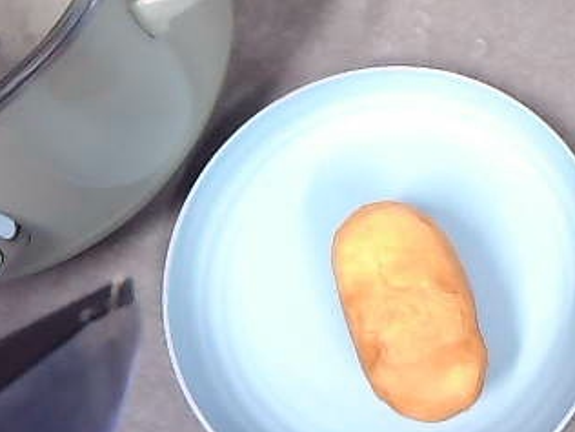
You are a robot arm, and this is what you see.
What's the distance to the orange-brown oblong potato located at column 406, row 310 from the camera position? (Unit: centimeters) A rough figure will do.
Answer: Somewhere near 32 cm.
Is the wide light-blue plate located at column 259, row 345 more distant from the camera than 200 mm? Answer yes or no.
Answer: Yes
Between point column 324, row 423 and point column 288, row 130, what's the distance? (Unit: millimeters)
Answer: 138 mm
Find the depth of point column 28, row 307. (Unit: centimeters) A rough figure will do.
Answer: I'd say 42 cm.
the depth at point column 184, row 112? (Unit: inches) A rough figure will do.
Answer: It's 15 in away.
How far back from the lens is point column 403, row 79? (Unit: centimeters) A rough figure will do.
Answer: Close to 39 cm.
